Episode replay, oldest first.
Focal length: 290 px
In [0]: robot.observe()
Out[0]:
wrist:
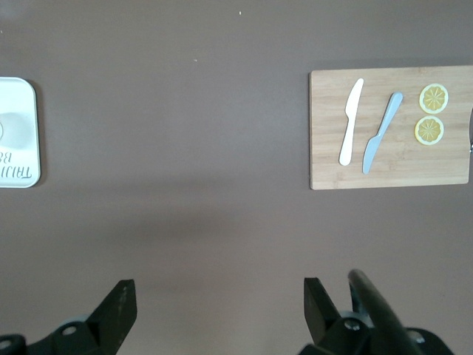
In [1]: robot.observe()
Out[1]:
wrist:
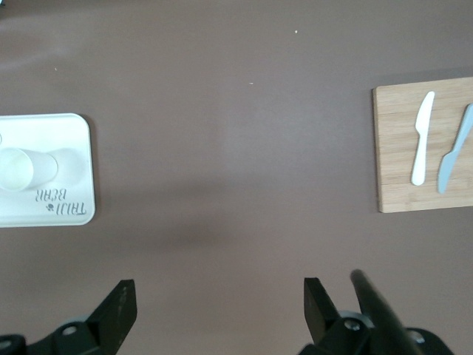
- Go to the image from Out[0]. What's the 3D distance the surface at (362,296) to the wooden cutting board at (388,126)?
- roughly 532 millimetres
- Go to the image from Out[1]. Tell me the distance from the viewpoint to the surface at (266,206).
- Close to 563 millimetres.
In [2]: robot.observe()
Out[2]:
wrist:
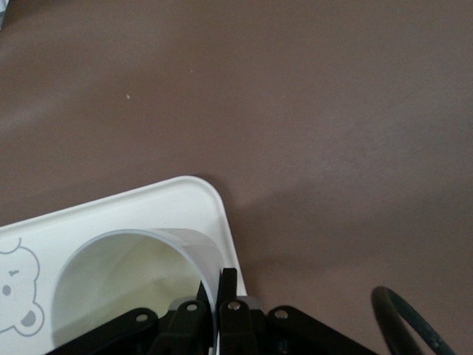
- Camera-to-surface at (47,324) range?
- 262 millimetres or so.
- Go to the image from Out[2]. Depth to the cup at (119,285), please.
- Estimated at 174 millimetres.
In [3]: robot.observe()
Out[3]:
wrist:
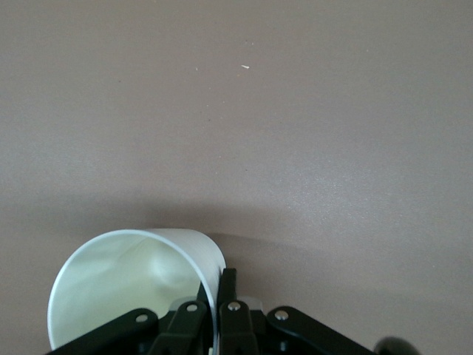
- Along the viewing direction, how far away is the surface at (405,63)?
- 218 millimetres or so.
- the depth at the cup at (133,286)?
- About 185 millimetres from the camera.
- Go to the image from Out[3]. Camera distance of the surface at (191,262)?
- Its depth is about 127 millimetres.
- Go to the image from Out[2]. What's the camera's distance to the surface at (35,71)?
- The surface at (35,71) sits about 279 millimetres away.
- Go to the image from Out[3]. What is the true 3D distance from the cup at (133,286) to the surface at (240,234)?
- Around 81 millimetres, point to point.
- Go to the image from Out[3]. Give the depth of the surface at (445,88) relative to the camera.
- 214 millimetres.
